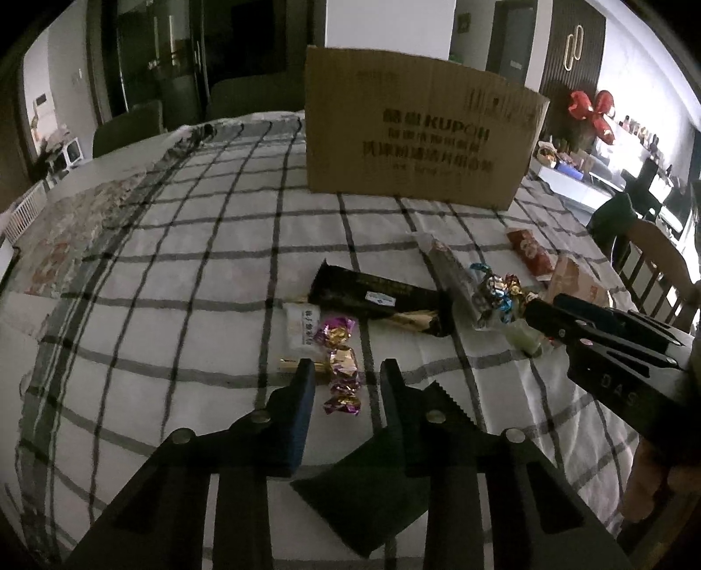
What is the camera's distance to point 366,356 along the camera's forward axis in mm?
152

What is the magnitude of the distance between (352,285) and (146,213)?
10.70 inches

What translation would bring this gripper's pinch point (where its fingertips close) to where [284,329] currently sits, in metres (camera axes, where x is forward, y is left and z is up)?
(0.030, 0.038, 0.015)

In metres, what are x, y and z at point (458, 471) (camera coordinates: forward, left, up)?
(0.053, -0.028, -0.043)

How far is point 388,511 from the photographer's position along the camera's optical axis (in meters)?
0.092

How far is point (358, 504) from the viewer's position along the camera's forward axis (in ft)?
0.309

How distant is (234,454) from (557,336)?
159mm

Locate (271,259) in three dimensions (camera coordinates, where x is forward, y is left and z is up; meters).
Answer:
(0.198, 0.058, 0.029)

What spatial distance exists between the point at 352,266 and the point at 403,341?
0.226 ft

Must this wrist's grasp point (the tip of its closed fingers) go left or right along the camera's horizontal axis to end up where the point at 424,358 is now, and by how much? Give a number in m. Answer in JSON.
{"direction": "right", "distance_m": 0.046}

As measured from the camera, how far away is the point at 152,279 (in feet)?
0.597

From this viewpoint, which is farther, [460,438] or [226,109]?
[226,109]

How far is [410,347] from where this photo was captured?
157 millimetres

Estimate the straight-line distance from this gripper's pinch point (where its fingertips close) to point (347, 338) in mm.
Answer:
21

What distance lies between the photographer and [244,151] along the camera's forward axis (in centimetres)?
34.9

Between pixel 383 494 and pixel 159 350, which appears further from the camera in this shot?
pixel 159 350

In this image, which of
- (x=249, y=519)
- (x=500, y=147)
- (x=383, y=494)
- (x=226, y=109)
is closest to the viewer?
(x=249, y=519)

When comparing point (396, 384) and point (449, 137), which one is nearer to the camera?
point (396, 384)

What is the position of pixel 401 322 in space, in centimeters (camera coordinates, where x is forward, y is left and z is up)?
(15.7, -3.2, -1.4)

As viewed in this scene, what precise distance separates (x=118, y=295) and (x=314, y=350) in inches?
7.19

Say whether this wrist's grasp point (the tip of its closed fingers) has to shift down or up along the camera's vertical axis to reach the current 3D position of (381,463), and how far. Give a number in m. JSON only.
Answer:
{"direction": "down", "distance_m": 0.042}

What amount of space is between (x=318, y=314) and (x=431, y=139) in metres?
0.185

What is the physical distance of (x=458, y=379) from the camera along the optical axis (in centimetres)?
14.3

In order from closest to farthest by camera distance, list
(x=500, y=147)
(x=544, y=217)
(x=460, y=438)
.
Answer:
1. (x=460, y=438)
2. (x=500, y=147)
3. (x=544, y=217)

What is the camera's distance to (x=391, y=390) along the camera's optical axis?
0.096 metres

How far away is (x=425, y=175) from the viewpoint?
237 millimetres

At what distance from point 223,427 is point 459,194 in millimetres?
288
